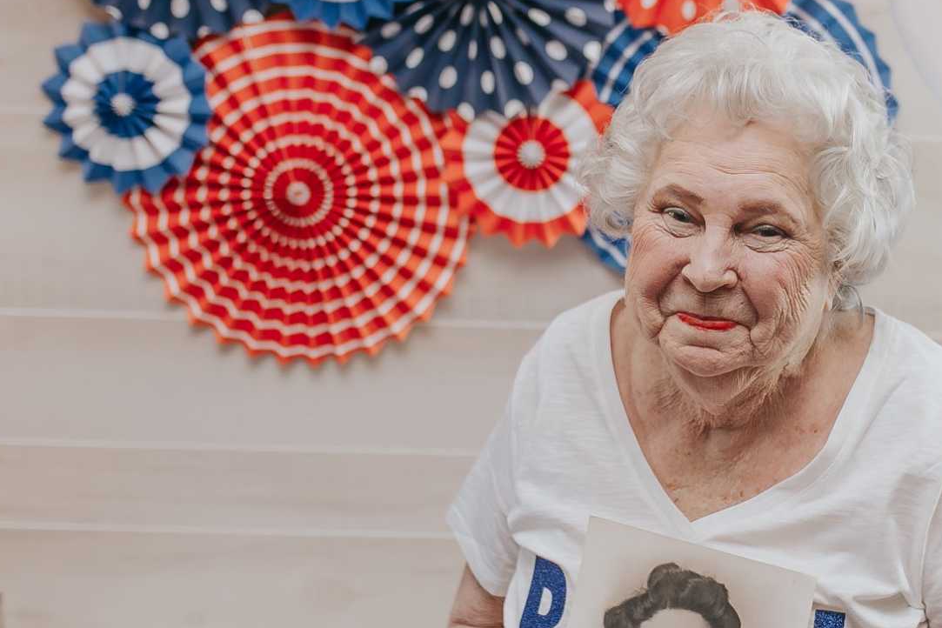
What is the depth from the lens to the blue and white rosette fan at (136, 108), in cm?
215.4
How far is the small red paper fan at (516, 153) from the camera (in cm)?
219.5
